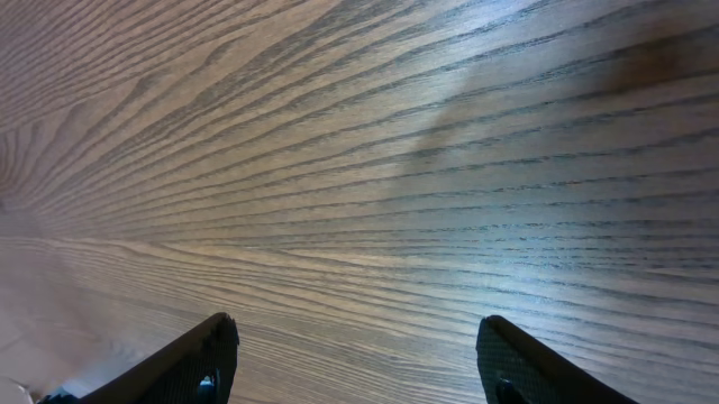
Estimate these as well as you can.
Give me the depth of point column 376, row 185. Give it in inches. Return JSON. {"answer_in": 6.8}
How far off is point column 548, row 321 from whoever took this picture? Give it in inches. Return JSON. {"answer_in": 6.2}
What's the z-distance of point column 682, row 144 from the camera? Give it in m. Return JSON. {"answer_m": 0.110}
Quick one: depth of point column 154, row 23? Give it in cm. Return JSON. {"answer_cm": 19.6}
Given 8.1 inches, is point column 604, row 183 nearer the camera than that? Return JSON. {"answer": true}
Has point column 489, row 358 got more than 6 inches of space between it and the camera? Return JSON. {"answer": false}
